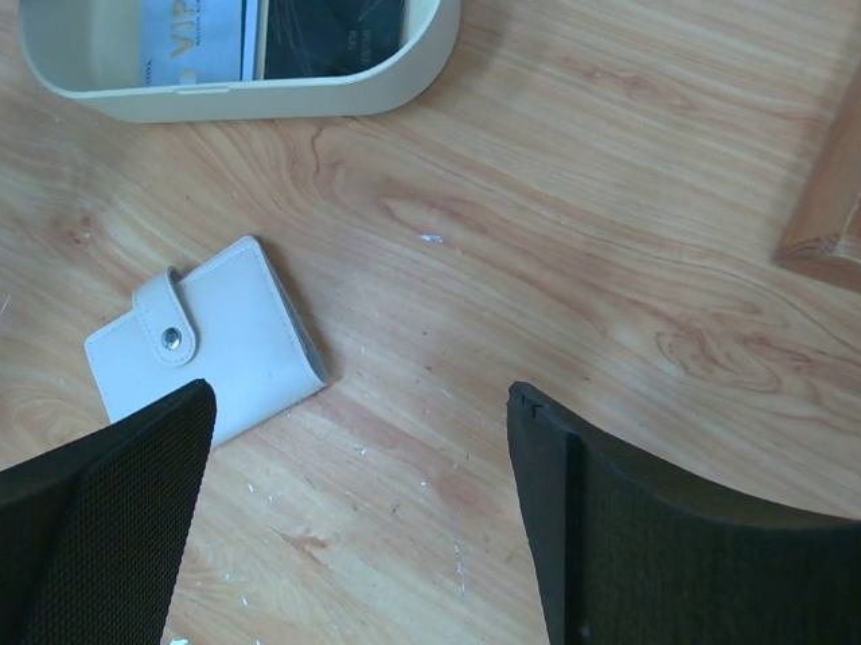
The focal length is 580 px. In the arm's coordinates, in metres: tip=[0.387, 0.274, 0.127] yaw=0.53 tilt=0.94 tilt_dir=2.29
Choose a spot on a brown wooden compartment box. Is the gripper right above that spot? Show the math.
Brown wooden compartment box: at (830, 251)
Where the gripper would land: (431, 376)
Offset right in the image ≈ 0.129 m
Offset up in the image ≈ 0.039 m
Image right, in the arm's axes = (cos(yaw), sin(yaw)) = (cos(0.53), sin(0.53)) = (0.863, 0.506)
Image up, in the arm's axes = (-sin(yaw), cos(yaw)) = (-0.506, 0.863)
Move = offset right * image right + offset up * image up = 0.129 * (0.863, 0.506) + 0.039 * (-0.506, 0.863) = (0.092, 0.099) m
Goal = tip + move = (0.387, 0.274) + (0.092, 0.099) = (0.479, 0.373) m
Length of the move = sqrt(0.092^2 + 0.099^2) = 0.135 m
Lined up (within 0.02 m)? 0.135 >= 0.02, so no
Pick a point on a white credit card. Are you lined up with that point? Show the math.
White credit card: at (193, 27)
Where the gripper would land: (431, 376)
Offset right in the image ≈ -0.108 m
Offset up in the image ≈ 0.160 m
Image right, in the arm's axes = (cos(yaw), sin(yaw)) = (cos(0.53), sin(0.53)) = (0.863, 0.506)
Image up, in the arm's axes = (-sin(yaw), cos(yaw)) = (-0.506, 0.863)
Move = offset right * image right + offset up * image up = -0.108 * (0.863, 0.506) + 0.160 * (-0.506, 0.863) = (-0.174, 0.083) m
Goal = tip + move = (0.387, 0.274) + (-0.174, 0.083) = (0.213, 0.357) m
Length of the move = sqrt((-0.174)^2 + 0.083^2) = 0.193 m
Lined up (within 0.02 m)? 0.193 >= 0.02, so no
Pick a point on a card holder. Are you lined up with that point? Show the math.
Card holder: at (209, 328)
Where the gripper would land: (431, 376)
Offset right in the image ≈ -0.097 m
Offset up in the image ≈ 0.021 m
Image right, in the arm's axes = (cos(yaw), sin(yaw)) = (cos(0.53), sin(0.53)) = (0.863, 0.506)
Image up, in the arm's axes = (-sin(yaw), cos(yaw)) = (-0.506, 0.863)
Move = offset right * image right + offset up * image up = -0.097 * (0.863, 0.506) + 0.021 * (-0.506, 0.863) = (-0.094, -0.031) m
Goal = tip + move = (0.387, 0.274) + (-0.094, -0.031) = (0.293, 0.243) m
Length of the move = sqrt((-0.094)^2 + (-0.031)^2) = 0.099 m
Lined up (within 0.02 m)? 0.099 >= 0.02, so no
